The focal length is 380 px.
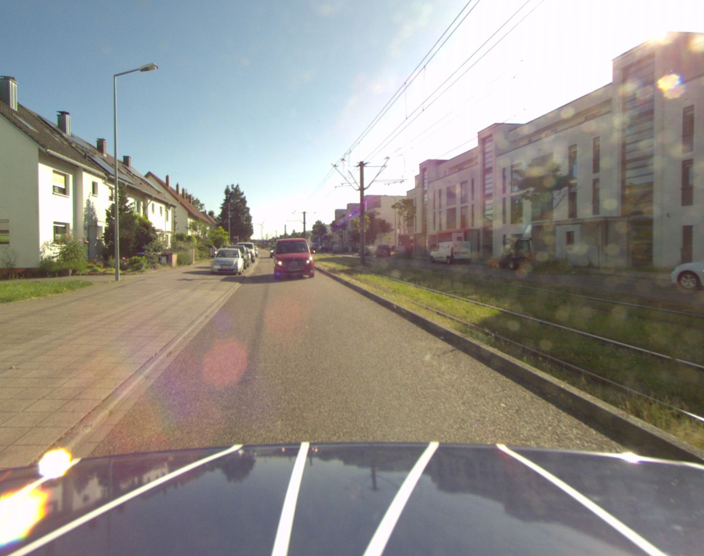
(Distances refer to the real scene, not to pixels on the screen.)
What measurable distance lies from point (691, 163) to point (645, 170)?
14.1 feet

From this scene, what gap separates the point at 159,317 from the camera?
8417mm

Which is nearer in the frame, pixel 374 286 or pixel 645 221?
pixel 374 286

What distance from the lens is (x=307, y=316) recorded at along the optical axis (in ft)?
28.6

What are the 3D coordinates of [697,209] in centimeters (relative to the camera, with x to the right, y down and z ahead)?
(1745, -362, 2178)

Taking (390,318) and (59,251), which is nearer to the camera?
(390,318)

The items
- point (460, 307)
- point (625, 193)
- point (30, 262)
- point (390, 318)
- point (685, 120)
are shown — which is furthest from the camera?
point (625, 193)

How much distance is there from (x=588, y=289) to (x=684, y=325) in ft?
20.5

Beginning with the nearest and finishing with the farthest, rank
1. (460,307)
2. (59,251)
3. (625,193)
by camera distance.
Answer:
(460,307), (59,251), (625,193)

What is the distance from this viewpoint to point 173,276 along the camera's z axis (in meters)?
17.9

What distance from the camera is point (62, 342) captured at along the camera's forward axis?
6031 millimetres

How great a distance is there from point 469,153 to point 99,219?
3904cm

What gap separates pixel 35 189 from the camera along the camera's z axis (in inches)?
659

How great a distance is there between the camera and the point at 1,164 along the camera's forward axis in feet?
53.5

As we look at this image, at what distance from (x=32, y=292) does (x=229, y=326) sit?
730 cm

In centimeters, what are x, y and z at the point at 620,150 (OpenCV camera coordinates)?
(1645, -806, 2554)

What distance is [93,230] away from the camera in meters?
21.9

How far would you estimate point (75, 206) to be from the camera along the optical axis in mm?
20278

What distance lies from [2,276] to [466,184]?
4162 cm

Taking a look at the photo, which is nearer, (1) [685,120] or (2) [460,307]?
(2) [460,307]

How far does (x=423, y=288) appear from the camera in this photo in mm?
13994

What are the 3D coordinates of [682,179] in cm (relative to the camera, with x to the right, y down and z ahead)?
(1732, -535, 2234)

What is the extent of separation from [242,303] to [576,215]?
2724 cm
